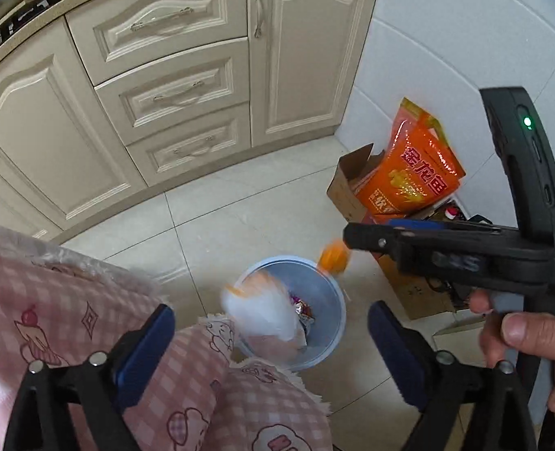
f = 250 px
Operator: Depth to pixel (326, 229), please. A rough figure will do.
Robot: approximately 884 millimeters
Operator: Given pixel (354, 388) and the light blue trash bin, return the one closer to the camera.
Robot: the light blue trash bin
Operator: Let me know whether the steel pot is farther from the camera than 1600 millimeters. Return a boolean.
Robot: I don't see a steel pot.
